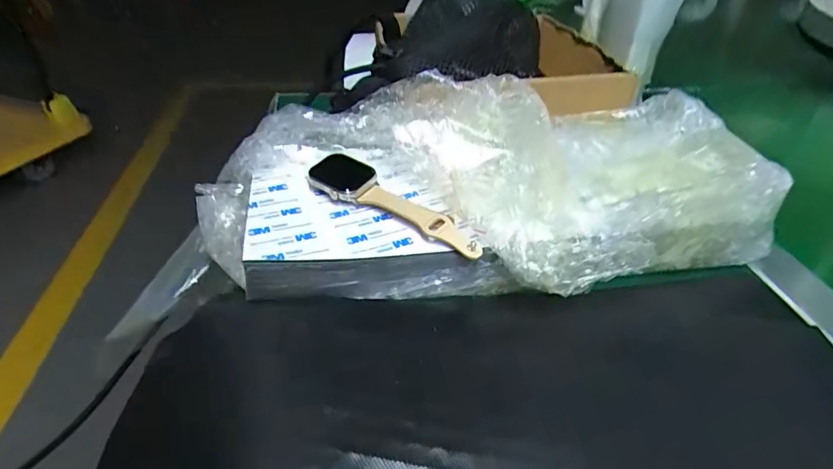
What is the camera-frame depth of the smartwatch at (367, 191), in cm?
30.9
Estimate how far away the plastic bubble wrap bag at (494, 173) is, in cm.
32.5
